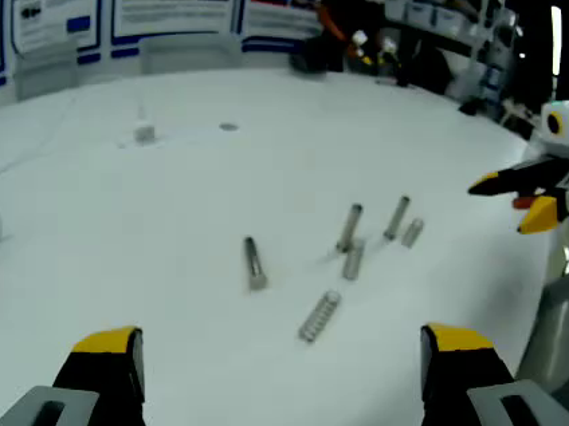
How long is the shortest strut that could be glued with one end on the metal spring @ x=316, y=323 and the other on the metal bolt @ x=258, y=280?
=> 0.051 metres
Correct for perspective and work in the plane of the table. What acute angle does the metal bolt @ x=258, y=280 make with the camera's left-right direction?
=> 76 deg
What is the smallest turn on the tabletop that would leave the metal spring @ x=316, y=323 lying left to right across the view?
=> 57 deg
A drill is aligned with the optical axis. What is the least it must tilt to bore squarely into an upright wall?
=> 38 deg
